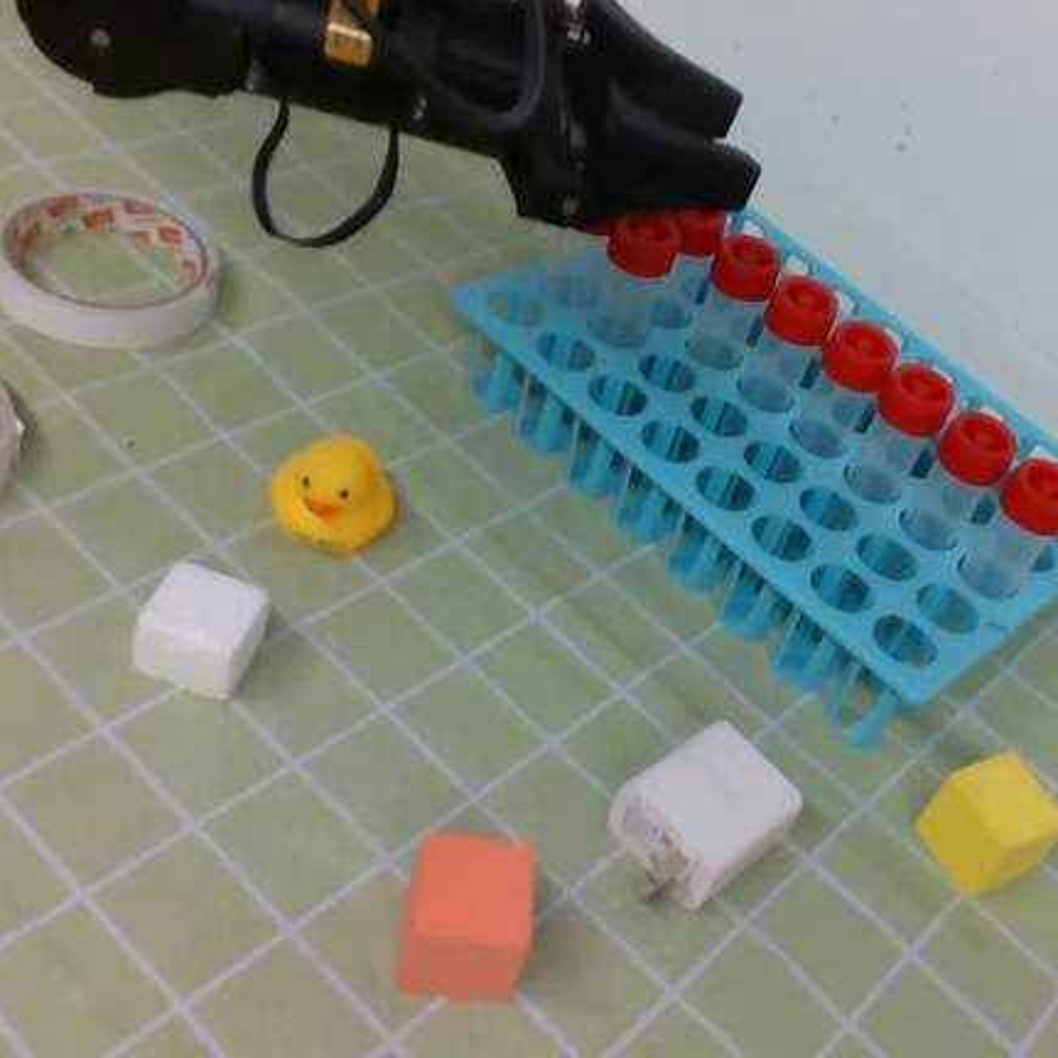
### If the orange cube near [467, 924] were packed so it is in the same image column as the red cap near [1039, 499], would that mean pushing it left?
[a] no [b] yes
a

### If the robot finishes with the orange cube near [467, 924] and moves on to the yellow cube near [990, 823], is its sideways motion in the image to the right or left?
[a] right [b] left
a

